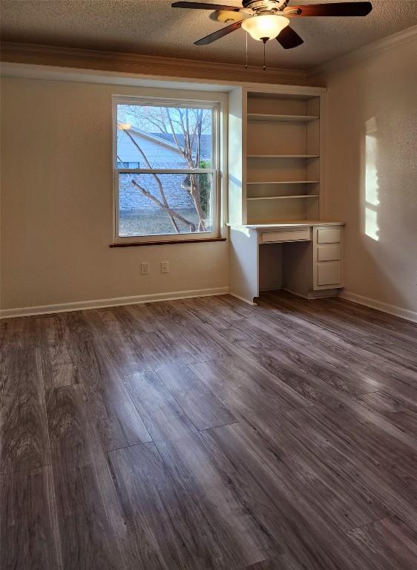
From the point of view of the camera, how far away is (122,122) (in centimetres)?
501

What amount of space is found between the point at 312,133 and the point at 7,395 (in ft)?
14.1

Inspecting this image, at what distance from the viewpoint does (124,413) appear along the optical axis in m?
2.64

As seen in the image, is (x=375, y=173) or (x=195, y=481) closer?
(x=195, y=481)

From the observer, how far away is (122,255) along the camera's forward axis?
16.8ft

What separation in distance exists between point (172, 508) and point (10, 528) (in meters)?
0.57

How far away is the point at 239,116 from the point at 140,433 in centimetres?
372

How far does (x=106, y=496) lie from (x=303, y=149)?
4725 mm

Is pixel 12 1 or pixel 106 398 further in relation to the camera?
pixel 12 1

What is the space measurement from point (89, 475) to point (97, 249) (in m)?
3.23

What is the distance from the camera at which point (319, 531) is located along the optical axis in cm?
170

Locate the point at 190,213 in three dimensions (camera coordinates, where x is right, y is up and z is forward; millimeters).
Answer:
(-199, 783, 5426)

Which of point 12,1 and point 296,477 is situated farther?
point 12,1

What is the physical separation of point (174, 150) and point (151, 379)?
9.60ft

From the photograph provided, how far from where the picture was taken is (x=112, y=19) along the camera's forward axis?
3854 millimetres

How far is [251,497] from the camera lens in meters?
1.90

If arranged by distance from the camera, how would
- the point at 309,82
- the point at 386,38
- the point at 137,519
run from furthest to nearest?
the point at 309,82, the point at 386,38, the point at 137,519

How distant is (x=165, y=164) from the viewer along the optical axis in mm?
5211

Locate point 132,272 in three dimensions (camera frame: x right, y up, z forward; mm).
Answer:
(-795, 136, 5191)

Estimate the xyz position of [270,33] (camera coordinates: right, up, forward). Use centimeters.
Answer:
(38, 155, 305)

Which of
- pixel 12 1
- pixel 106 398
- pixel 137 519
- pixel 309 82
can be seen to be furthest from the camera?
pixel 309 82

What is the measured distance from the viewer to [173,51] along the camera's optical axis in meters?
4.70

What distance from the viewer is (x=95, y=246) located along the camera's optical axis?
5008 mm
